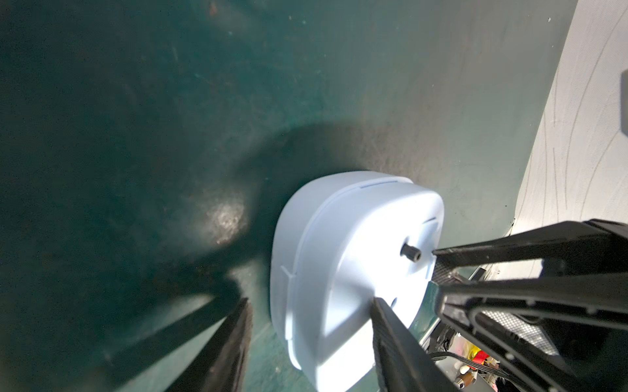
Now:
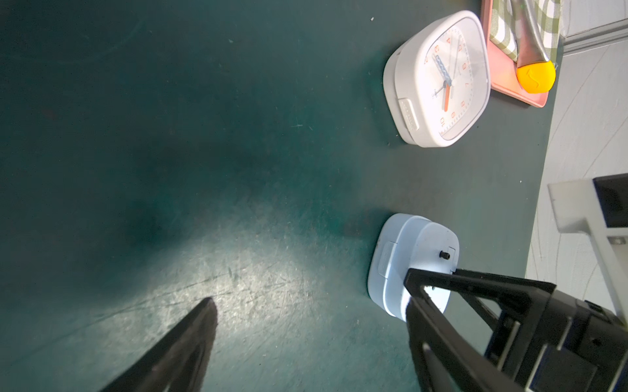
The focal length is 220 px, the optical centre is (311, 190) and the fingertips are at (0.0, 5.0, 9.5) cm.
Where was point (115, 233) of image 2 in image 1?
out of view
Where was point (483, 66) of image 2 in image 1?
out of view
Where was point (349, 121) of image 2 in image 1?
out of view
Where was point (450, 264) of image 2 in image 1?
[426, 262]
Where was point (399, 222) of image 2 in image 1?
[304, 215]
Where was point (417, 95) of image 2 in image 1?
out of view
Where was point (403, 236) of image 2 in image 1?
[305, 259]
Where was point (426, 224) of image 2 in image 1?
[368, 211]
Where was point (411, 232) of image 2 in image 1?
[323, 245]
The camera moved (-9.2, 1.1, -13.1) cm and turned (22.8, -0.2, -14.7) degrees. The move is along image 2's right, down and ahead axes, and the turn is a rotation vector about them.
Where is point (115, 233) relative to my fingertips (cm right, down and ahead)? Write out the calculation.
Same point in image 1: out of view, so can't triangulate
Depth by eye ≈ 10.2 cm
Right of the camera = (x - centre x) · depth / focal length = (115 - 311) · 10.2 / 220 = -9.1 cm
Down from the camera = (y - centre y) · depth / focal length = (233 - 190) · 10.2 / 220 = 2.0 cm
Offset = (right, down, depth) - fingertips = (-9.1, 2.0, 10.2) - (0.0, 5.0, 9.5) = (-9.1, -3.0, 0.7) cm
Would the fingertips close on that exact spot? no
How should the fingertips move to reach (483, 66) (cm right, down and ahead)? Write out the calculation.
Same point in image 1: out of view, so can't triangulate
Depth by eye ≈ 19.3 cm
Right of the camera ≈ 15.2 cm
Down from the camera ≈ -10.2 cm
Offset = (right, down, depth) - fingertips = (15.2, -10.2, 19.3) - (0.0, 5.0, 9.5) = (15.2, -15.2, 9.8) cm
Would the fingertips close on that exact spot? no
